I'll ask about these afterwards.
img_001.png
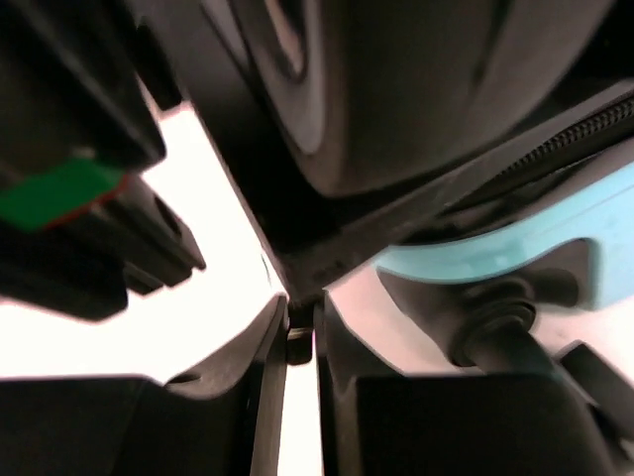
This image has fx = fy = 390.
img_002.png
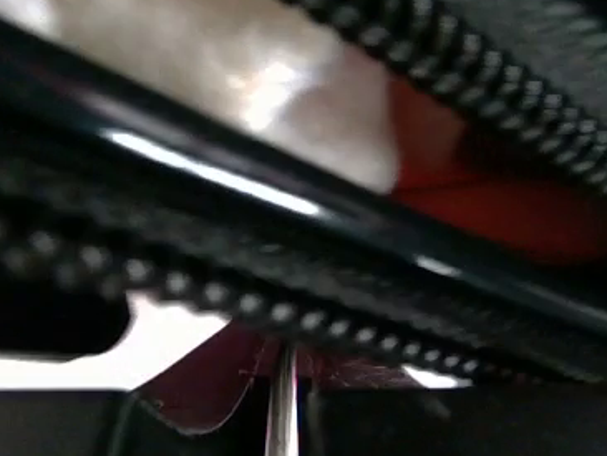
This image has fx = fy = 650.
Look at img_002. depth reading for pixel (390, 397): 0.035 m
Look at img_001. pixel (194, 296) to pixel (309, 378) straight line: 0.145 m
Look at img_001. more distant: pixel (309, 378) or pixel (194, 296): pixel (194, 296)
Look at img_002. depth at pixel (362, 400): 0.037 m
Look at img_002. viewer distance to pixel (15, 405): 0.035 m
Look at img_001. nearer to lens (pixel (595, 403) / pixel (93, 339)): pixel (595, 403)
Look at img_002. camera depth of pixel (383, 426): 0.034 m
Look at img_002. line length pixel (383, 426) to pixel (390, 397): 0.002 m
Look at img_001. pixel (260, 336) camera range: 0.095 m
